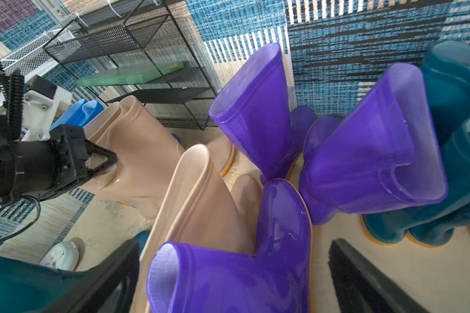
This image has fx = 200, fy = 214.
finger-to-beige boot @ (134, 183) gap (centimeters): 34.0
fingertip-to-purple boot @ (249, 111) distance (centimeters): 23.5
